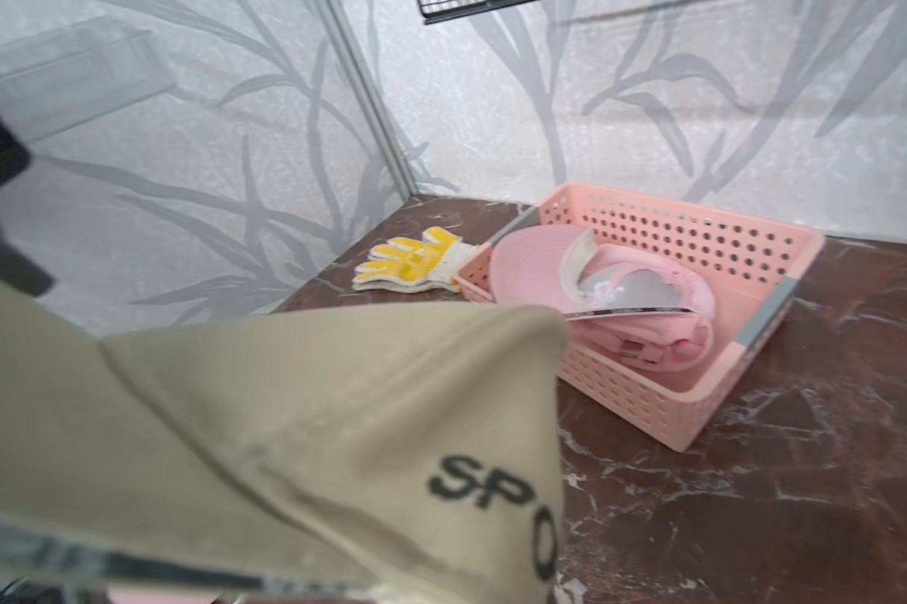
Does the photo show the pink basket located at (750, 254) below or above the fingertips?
above
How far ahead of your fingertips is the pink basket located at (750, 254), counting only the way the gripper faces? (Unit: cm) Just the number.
33.0
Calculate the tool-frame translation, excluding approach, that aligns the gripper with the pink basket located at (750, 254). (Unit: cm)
right by 23.9 / down by 3.0
